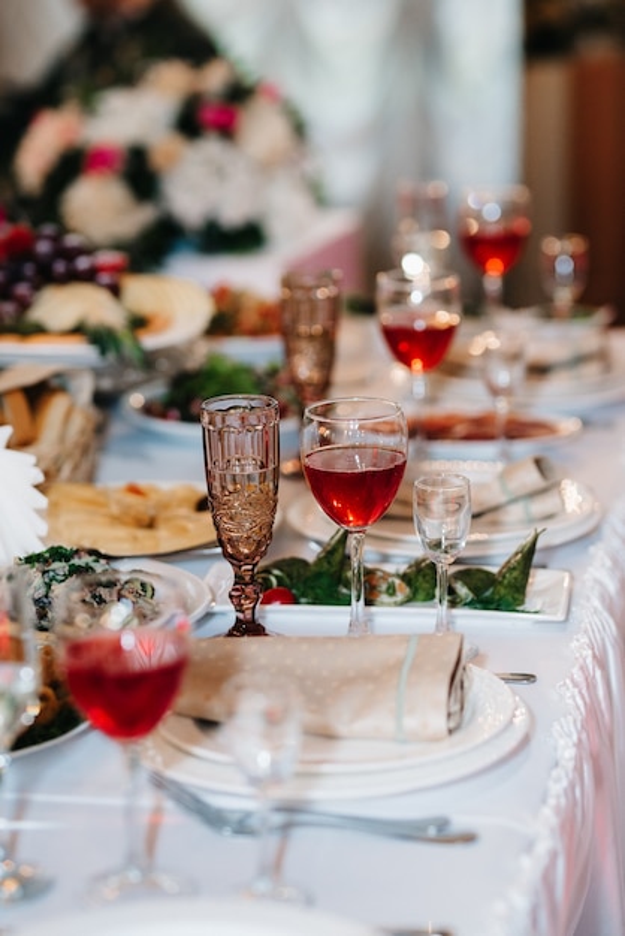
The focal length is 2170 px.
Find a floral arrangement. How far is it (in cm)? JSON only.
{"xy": [169, 163], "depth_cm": 339.1}
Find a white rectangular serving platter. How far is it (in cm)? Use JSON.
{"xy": [410, 613], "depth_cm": 171.0}
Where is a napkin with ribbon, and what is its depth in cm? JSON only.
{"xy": [341, 681], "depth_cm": 147.2}
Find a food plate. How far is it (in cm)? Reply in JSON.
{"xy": [344, 779], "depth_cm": 141.0}
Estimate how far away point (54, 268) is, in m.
2.485
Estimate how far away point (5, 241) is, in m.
2.548
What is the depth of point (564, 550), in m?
1.899
